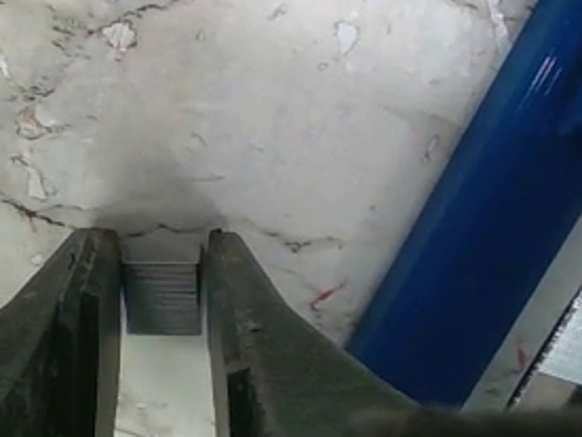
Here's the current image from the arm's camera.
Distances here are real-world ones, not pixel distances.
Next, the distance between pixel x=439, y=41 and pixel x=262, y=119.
2.8 cm.
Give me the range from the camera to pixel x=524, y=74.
13.1 cm.
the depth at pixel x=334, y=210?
14.8 cm.
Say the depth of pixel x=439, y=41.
13.3 cm.
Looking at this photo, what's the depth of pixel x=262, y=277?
12.0 cm.
